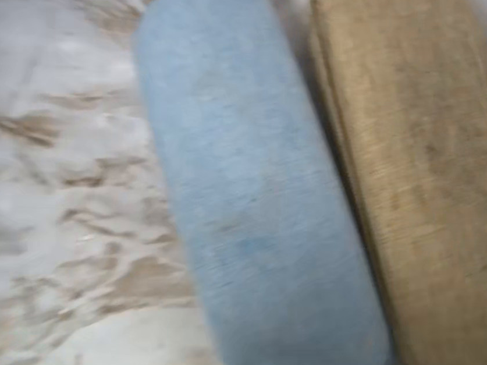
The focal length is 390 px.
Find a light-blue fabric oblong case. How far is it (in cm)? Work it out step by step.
Position in the image: (287, 294)
Edge pixels: (177, 229), (339, 176)
Apparent size = √((339 - 177)² + (229 - 176)²) = 170 px
Physical size ≈ 5.8 cm
Depth = focal length × physical size / apparent size = 390 × 5.8 / 170 = 13.3 cm
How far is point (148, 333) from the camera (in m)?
0.156
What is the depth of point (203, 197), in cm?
13.4
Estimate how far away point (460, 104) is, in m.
0.137
